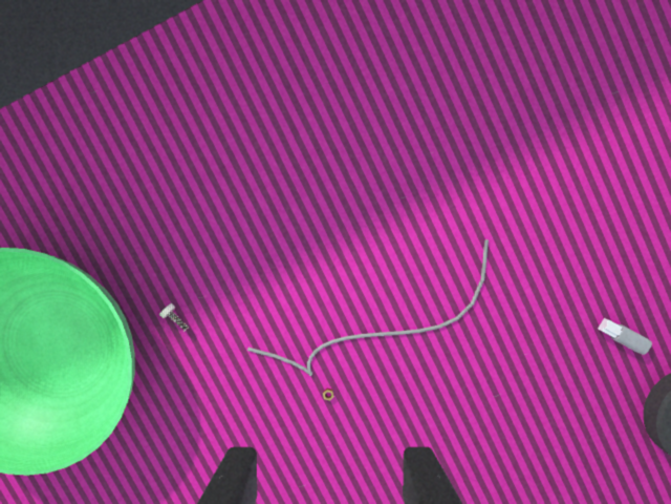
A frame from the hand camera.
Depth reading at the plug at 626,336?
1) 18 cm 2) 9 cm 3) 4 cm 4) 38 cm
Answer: 4) 38 cm
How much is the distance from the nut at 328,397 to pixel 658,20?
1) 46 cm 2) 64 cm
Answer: 1) 46 cm
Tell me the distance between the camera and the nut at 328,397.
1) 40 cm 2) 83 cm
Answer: 1) 40 cm
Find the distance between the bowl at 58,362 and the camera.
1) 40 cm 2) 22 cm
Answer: 1) 40 cm
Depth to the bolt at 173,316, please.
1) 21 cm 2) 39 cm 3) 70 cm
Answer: 2) 39 cm
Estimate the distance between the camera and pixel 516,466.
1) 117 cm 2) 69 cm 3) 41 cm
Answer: 3) 41 cm
